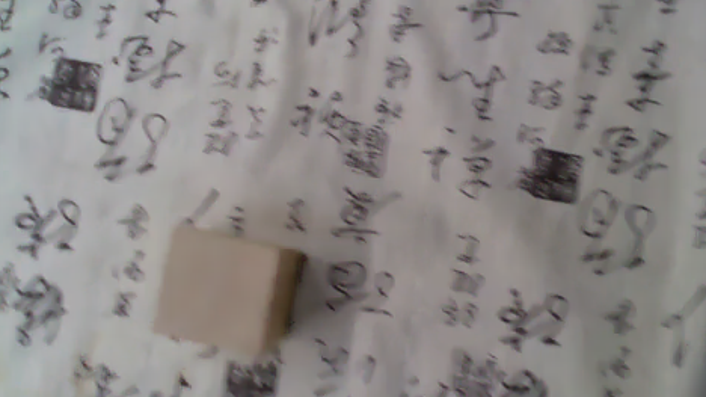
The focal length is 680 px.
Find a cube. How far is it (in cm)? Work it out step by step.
Position in the image: (227, 298)
Opposite edges: (215, 344), (239, 239)
Size in pixels = sqrt((239 - 215)^2 + (344 - 239)^2) = 108 px
Physical size: about 5.7 cm
Distance from the camera = focal length * physical size / size in pixels = 680 * 5.7 / 108 = 35.9 cm
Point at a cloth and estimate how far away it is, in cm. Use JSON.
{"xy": [572, 169], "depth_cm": 41.9}
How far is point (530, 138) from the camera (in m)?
0.420
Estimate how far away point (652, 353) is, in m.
0.416
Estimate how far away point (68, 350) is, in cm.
42.5
